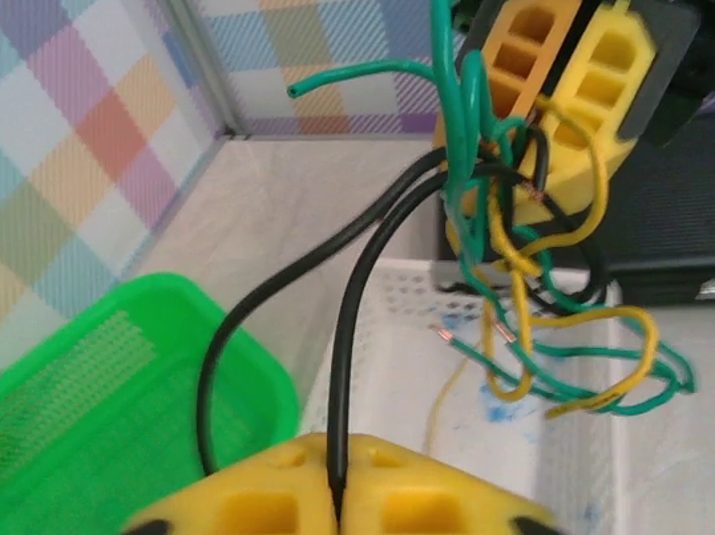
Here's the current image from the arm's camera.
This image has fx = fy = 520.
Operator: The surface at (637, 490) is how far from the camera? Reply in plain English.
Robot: The depth of the surface at (637, 490) is 38.8 cm.
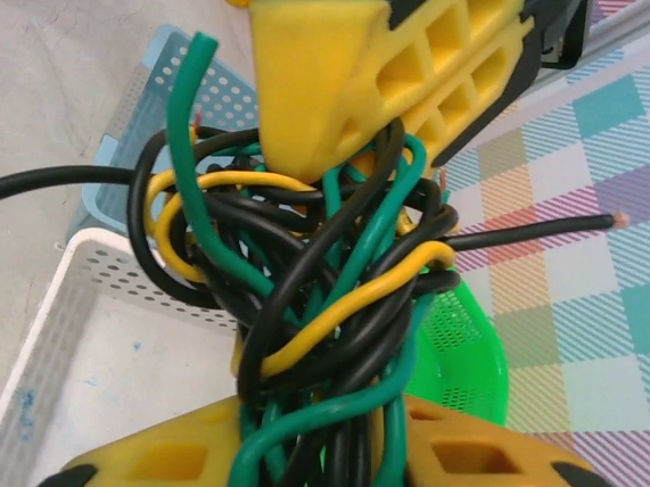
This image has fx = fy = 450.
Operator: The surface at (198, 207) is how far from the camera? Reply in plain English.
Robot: The depth of the surface at (198, 207) is 6.8 cm.
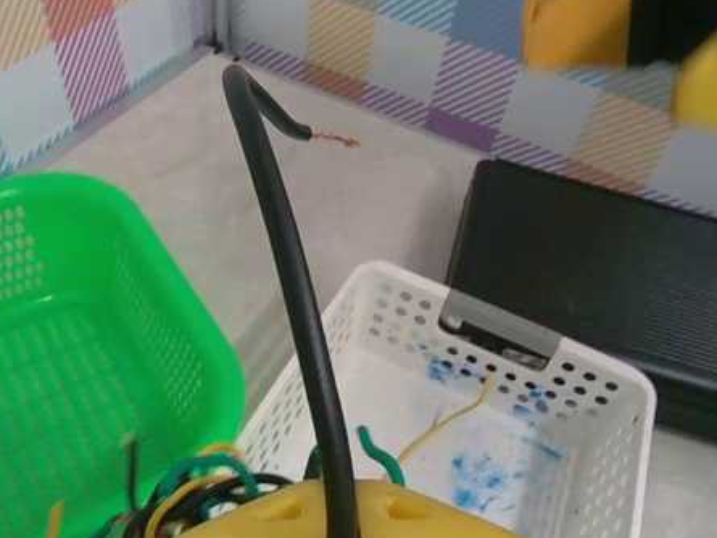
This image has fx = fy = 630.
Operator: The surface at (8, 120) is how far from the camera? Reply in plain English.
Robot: The depth of the surface at (8, 120) is 57.9 cm.
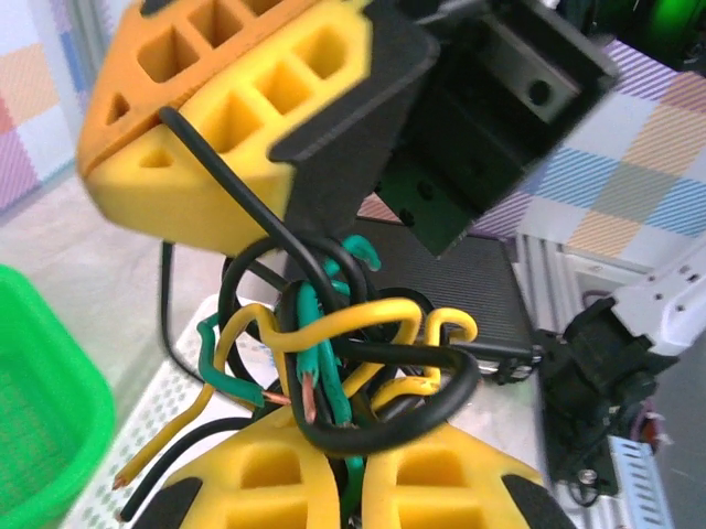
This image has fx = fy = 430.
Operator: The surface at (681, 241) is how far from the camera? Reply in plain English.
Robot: The depth of the surface at (681, 241) is 68.3 cm.
